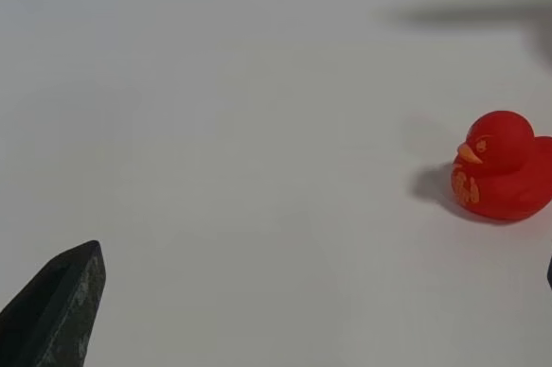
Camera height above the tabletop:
170 millimeters
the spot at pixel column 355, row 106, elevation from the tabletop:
0 millimeters
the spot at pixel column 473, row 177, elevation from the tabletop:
19 millimeters
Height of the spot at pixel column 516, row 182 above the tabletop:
20 millimeters
